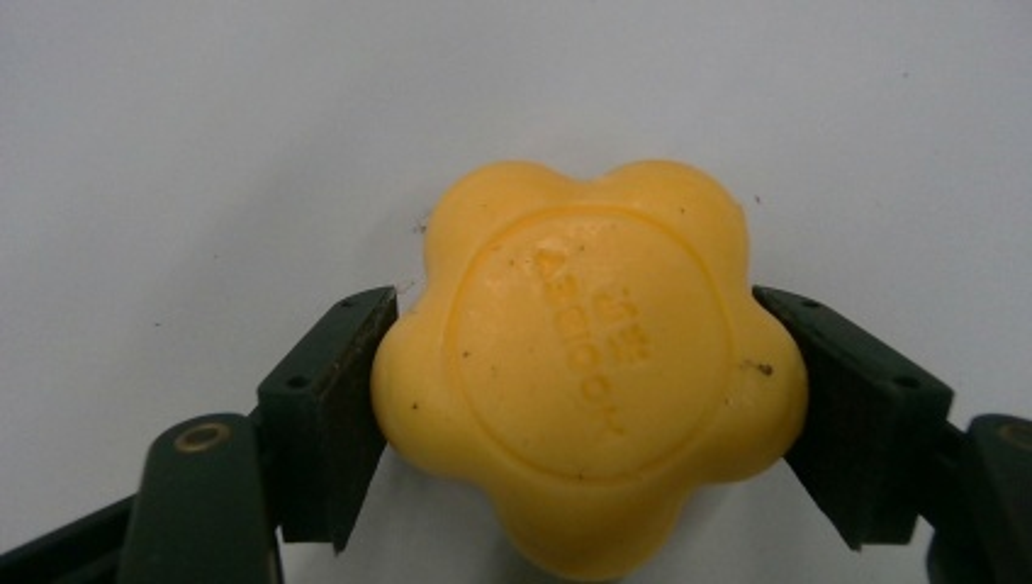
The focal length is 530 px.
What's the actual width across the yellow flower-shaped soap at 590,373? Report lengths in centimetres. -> 5.2
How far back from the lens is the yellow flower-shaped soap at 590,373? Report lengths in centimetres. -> 6.2
